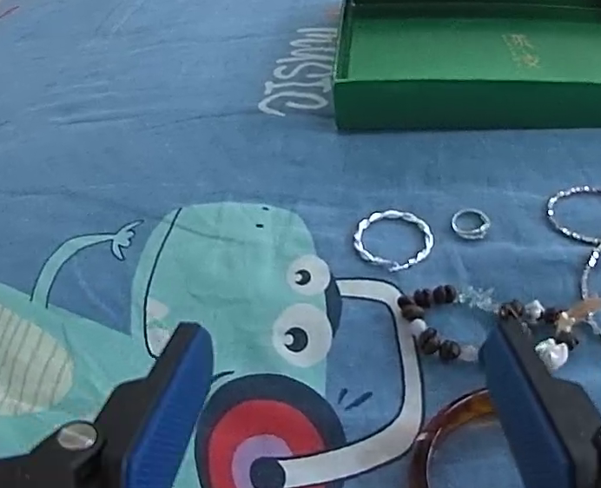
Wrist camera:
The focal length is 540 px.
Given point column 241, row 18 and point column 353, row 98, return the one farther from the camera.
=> Point column 241, row 18
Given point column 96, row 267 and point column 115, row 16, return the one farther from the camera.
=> Point column 115, row 16
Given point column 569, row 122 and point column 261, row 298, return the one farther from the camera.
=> Point column 569, row 122
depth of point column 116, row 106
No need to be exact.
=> 40 cm
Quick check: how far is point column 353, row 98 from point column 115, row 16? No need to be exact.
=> 39 cm
